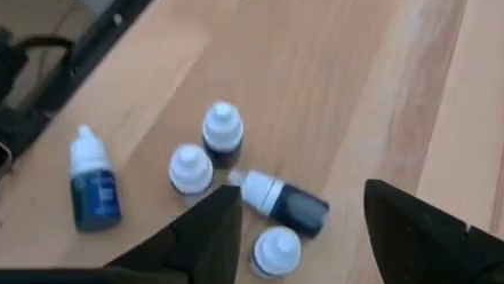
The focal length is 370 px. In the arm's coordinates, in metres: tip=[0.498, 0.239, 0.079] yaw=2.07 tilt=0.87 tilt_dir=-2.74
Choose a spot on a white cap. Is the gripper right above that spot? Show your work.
White cap: at (190, 168)
Where the gripper would land: (287, 222)
Gap right in the image ≈ -0.037 m
Gap up in the image ≈ 0.018 m
Image right, in the arm's axes = (cos(yaw), sin(yaw)) = (cos(2.07), sin(2.07)) = (-0.479, 0.878)
Image up, in the arm's axes = (-sin(yaw), cos(yaw)) = (-0.878, -0.479)
Move = gap right × image right + gap up × image up = -0.037 × (-0.479, 0.878) + 0.018 × (-0.878, -0.479) = (0.002, -0.041) m
New position = tip + move = (0.498, 0.239) + (0.002, -0.041) = (0.500, 0.198) m
Distance to move = √(0.002² + (-0.041)²) = 0.041 m
Lined up (within 0.02 m)? 0.041 ≥ 0.02, so no
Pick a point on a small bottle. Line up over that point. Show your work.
Small bottle: at (93, 186)
Where the gripper would land: (287, 222)
Gap right in the image ≈ -0.079 m
Gap up in the image ≈ 0.018 m
Image right, in the arm's axes = (cos(yaw), sin(yaw)) = (cos(2.07), sin(2.07)) = (-0.479, 0.878)
Image up, in the arm's axes = (-sin(yaw), cos(yaw)) = (-0.878, -0.479)
Move = gap right × image right + gap up × image up = -0.079 × (-0.479, 0.878) + 0.018 × (-0.878, -0.479) = (0.022, -0.078) m
New position = tip + move = (0.498, 0.239) + (0.022, -0.078) = (0.520, 0.161) m
Distance to move = √(0.022² + (-0.078)²) = 0.081 m
Lined up to begin with (within 0.02 m)? 0.081 ≥ 0.02, so no
